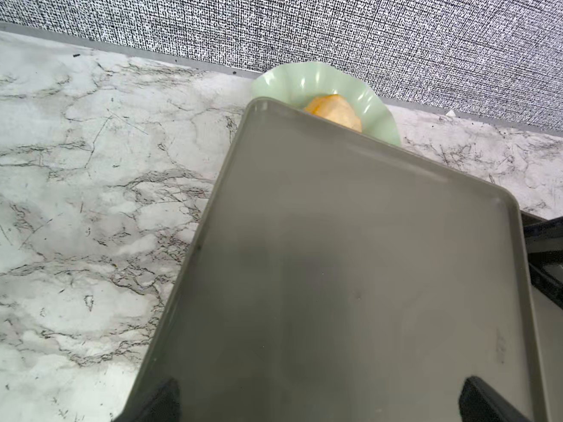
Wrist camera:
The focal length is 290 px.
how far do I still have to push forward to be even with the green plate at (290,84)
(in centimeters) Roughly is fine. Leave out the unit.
40
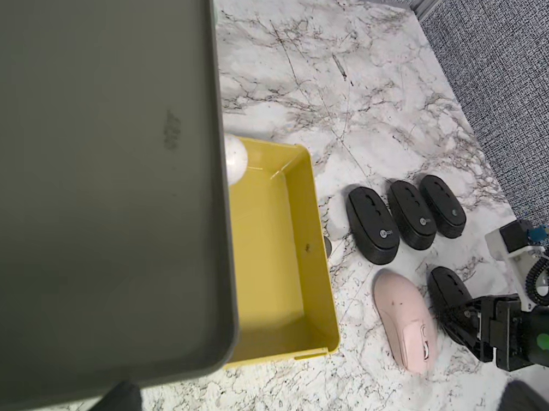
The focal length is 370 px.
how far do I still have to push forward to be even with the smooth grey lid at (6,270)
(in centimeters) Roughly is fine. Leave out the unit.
3
